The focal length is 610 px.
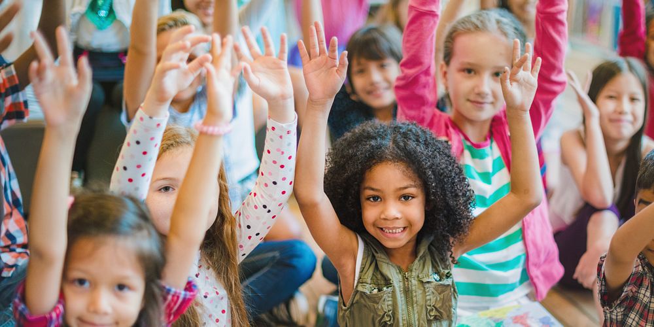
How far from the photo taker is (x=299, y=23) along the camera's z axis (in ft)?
6.68

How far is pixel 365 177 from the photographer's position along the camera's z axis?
1073mm

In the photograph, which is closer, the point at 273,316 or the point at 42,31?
the point at 42,31

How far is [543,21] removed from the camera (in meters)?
1.31

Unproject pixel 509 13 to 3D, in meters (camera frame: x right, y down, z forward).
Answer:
(0.45, -0.37, 1.51)

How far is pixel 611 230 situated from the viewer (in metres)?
1.78

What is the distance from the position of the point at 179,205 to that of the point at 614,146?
4.97 feet

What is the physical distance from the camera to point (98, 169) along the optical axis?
5.05 feet

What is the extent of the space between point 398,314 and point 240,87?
871 mm

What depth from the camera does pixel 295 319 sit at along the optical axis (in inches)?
62.8

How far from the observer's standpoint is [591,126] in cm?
172

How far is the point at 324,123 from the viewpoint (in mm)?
994

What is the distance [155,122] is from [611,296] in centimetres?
84

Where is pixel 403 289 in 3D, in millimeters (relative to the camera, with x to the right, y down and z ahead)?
(134, 219, 1063)

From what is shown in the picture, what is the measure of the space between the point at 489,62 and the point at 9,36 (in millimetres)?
1152

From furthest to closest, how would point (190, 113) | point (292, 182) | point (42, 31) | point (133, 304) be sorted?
point (190, 113) → point (42, 31) → point (292, 182) → point (133, 304)

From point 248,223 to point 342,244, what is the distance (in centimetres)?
17

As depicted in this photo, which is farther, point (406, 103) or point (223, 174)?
point (406, 103)

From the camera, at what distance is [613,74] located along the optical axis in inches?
71.3

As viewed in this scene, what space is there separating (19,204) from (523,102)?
1008 mm

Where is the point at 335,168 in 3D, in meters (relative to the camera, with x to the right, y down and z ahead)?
(0.02, 0.01, 1.13)

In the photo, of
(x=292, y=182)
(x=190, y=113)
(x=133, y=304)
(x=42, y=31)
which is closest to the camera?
(x=133, y=304)

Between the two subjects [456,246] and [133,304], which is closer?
[133,304]
